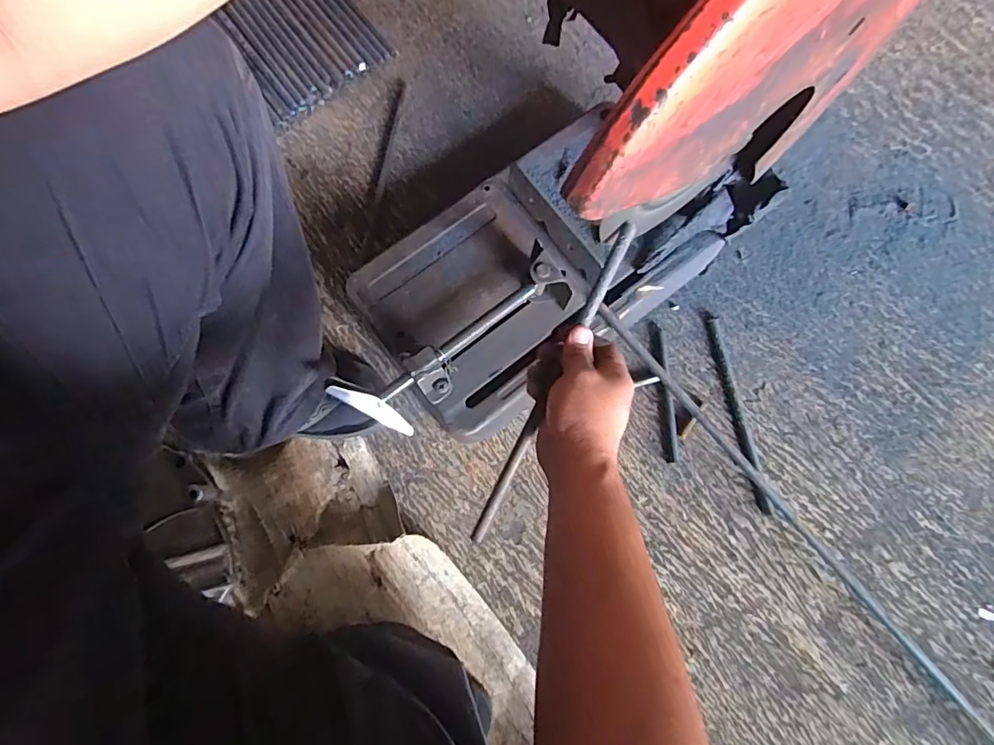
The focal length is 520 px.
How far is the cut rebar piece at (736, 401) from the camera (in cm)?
67.5
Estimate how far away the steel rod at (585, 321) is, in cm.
43.9
